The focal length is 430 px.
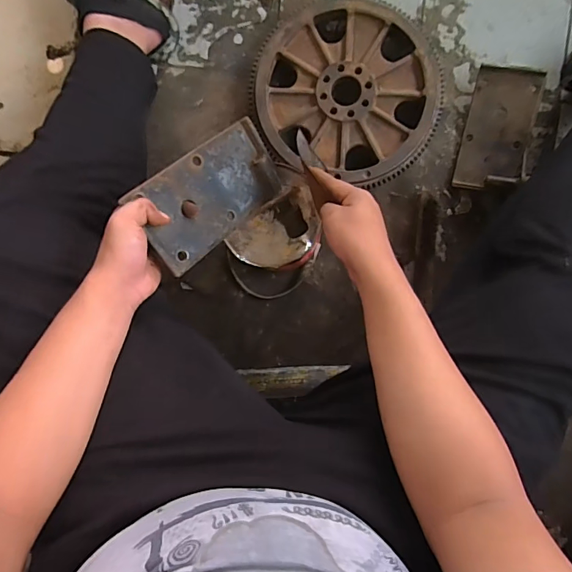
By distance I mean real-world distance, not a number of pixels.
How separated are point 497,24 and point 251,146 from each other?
0.499 meters

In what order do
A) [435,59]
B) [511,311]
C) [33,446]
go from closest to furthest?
[33,446], [511,311], [435,59]

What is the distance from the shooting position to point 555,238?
1.789 ft

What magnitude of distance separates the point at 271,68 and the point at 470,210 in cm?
41.7

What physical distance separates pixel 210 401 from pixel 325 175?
29.2cm

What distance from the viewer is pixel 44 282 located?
505mm

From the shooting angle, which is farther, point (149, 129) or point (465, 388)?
point (149, 129)

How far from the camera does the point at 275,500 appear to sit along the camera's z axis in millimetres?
369

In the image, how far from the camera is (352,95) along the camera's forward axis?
0.723 m

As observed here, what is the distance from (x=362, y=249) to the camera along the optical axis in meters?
0.456

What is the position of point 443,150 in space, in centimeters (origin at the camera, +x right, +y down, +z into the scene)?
(27.2, -23.3, 75.4)

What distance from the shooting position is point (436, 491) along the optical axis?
0.376 meters

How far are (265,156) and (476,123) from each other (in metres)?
0.398

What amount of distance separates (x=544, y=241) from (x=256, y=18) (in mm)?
594

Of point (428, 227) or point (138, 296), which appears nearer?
point (138, 296)

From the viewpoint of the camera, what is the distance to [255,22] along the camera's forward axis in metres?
0.769

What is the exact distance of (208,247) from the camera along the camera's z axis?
54.5 centimetres

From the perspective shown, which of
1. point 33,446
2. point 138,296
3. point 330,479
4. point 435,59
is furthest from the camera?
point 435,59

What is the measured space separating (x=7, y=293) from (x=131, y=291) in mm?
149

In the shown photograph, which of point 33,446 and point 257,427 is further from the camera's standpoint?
point 257,427

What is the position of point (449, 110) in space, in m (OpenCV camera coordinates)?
(0.278, -0.297, 0.746)

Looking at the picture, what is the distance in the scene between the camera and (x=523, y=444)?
1.448 feet

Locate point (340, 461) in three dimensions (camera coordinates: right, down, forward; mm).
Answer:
(58, 187, 447)
